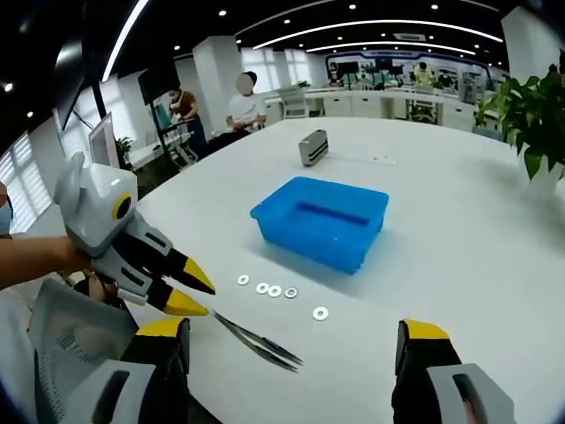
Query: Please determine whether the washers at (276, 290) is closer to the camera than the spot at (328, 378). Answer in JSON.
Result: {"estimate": false}
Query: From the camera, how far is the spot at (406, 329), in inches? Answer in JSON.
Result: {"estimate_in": 3.3}
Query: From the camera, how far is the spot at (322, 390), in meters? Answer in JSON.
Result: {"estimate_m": 0.135}
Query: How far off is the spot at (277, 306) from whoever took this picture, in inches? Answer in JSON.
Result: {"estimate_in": 8.8}
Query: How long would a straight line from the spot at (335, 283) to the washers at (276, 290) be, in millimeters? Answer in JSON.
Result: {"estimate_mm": 71}
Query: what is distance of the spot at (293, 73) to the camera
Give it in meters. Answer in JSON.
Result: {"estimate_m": 5.279}
